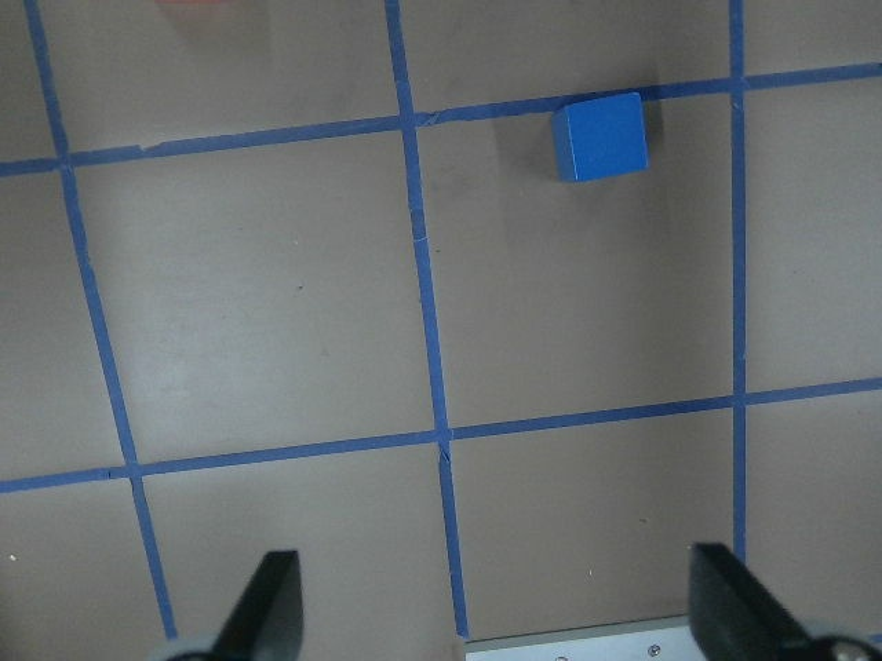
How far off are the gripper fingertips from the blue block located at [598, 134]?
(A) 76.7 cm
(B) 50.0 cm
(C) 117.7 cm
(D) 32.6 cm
(D)
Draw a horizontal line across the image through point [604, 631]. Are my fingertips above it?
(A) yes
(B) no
(A)
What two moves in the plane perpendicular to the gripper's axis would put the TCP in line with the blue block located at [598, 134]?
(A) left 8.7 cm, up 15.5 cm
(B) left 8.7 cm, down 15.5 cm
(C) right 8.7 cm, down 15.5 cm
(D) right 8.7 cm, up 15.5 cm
(D)
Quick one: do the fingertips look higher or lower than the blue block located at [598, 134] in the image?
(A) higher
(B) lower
(B)
